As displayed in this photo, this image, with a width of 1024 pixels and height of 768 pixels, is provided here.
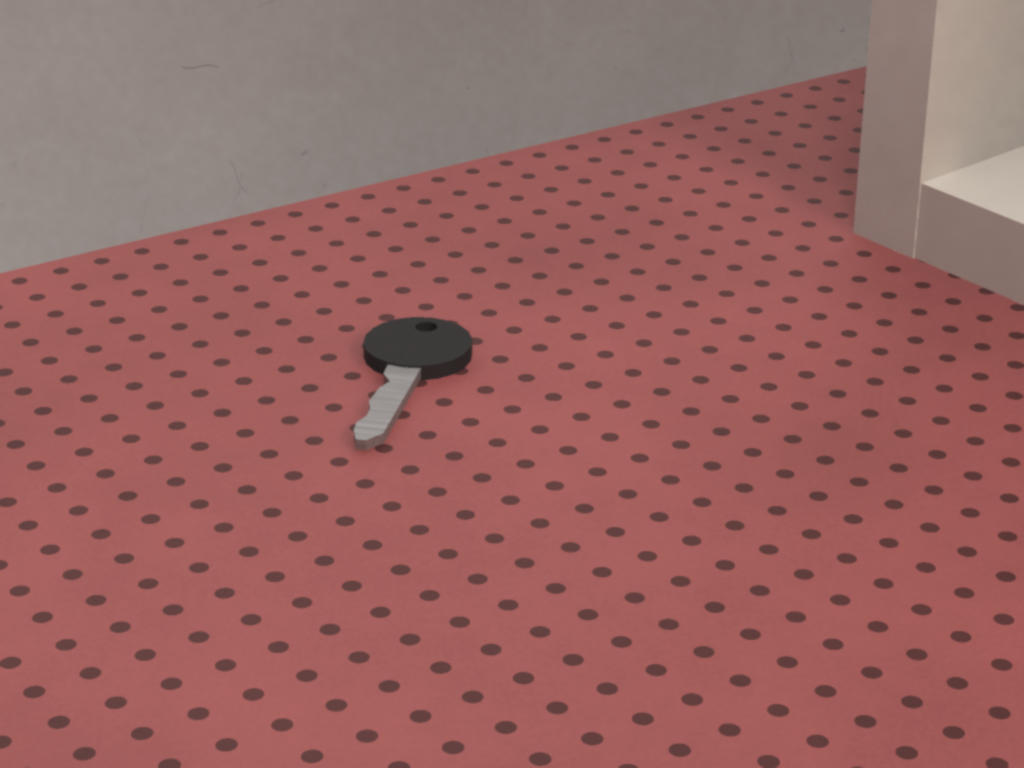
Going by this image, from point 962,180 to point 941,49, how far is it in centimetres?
2.7

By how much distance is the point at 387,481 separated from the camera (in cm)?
38.2

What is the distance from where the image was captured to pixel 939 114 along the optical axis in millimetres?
449

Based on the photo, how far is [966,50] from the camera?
0.45m

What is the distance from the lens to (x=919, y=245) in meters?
0.46

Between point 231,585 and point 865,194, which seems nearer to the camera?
point 231,585

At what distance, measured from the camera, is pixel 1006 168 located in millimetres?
460

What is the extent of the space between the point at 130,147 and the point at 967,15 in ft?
1.04

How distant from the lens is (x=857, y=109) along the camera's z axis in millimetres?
531

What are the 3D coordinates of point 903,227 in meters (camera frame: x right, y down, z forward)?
(0.076, -0.030, 0.459)

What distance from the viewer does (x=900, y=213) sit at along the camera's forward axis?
45.9 centimetres

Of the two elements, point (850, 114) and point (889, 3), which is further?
point (850, 114)

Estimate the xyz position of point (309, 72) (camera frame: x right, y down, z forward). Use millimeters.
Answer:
(-61, -95, 715)

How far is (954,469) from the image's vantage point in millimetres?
386

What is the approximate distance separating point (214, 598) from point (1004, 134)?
199 millimetres

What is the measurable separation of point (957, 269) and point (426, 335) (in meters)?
0.11

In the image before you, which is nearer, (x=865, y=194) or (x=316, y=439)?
(x=316, y=439)

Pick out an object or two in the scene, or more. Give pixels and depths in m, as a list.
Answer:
- key [407, 365]: 0.412 m
